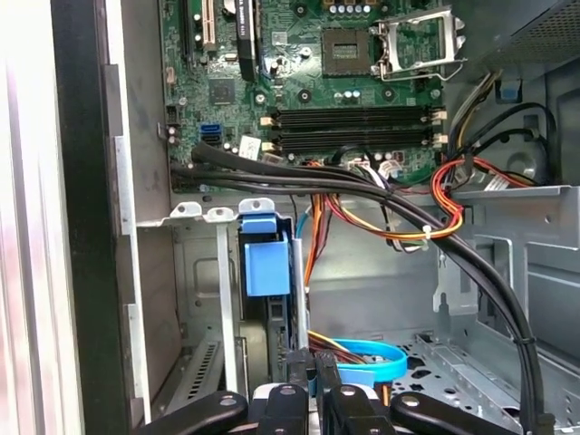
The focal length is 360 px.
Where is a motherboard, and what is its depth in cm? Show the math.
Position in the image: (273, 82)
Edges: (164, 91), (441, 91)
Span in the image = 441 - 164 = 277 px
True span ≈ 24.3 cm
Depth = focal length × true span / span in the image = 360 × 24.3 / 277 = 31.6 cm
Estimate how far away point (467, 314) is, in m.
0.287
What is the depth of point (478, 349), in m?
0.290
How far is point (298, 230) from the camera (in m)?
0.267
